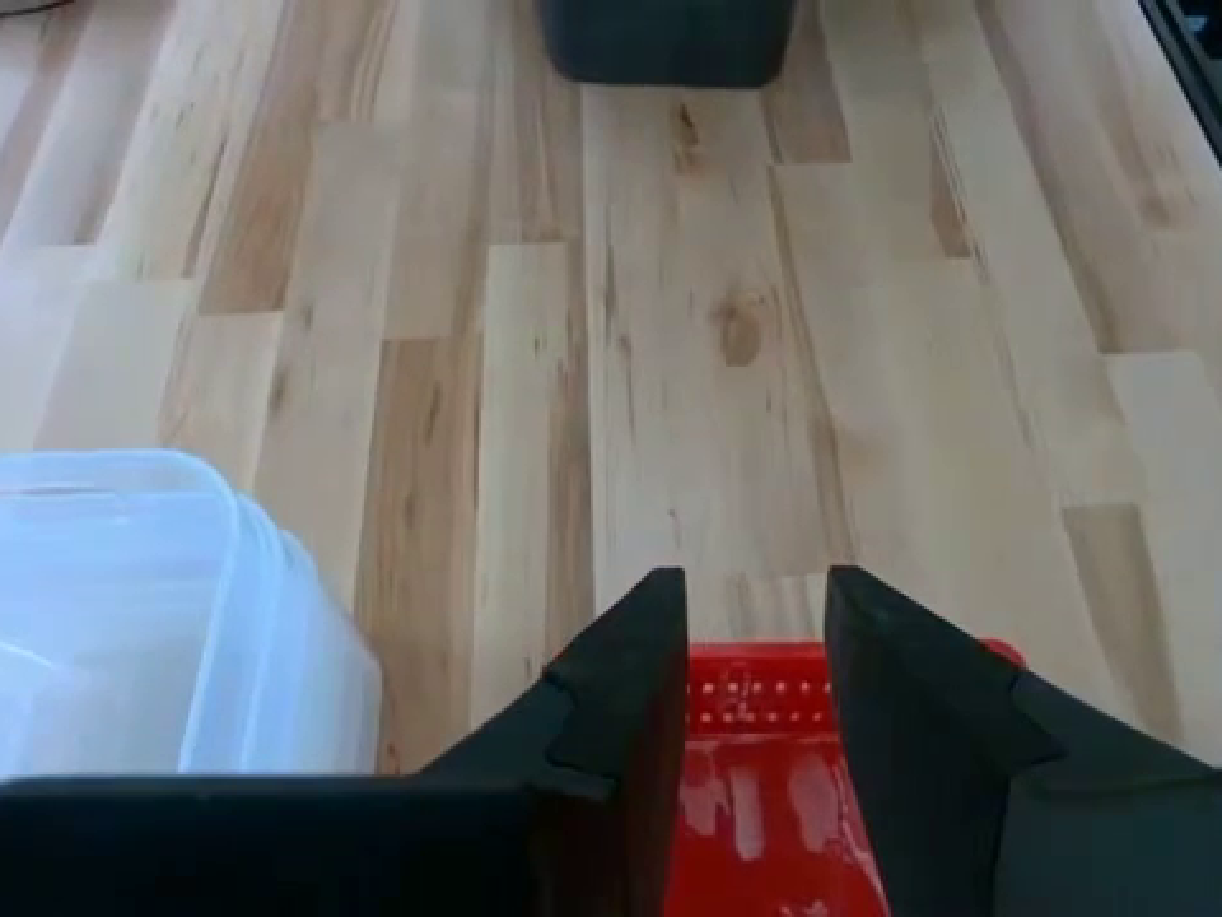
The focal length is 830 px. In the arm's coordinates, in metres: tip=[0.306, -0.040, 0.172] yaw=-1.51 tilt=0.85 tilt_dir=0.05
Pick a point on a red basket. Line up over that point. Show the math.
Red basket: pixel (772, 852)
Spot straight below the gripper: (719, 790)
Gap right in the picture ≈ 0.017 m
Gap up in the picture ≈ -0.018 m
Picture right, in the arm's axes = (cos(yaw), sin(yaw)) = (cos(-1.51), sin(-1.51)) = (0.061, -0.998)
Picture up, in the arm's axes = (-sin(yaw), cos(yaw)) = (0.998, 0.061)
Move = gap right × picture right + gap up × picture up = 0.017 × (0.061, -0.998) + (-0.018) × (0.998, 0.061) = (-0.017, -0.018) m
New position = tip + move = (0.306, -0.040) + (-0.017, -0.018) = (0.289, -0.058) m
Distance to move = √((-0.017)² + (-0.018)²) = 0.025 m
Lined up already (within 0.02 m)? 0.025 ≥ 0.02, so no
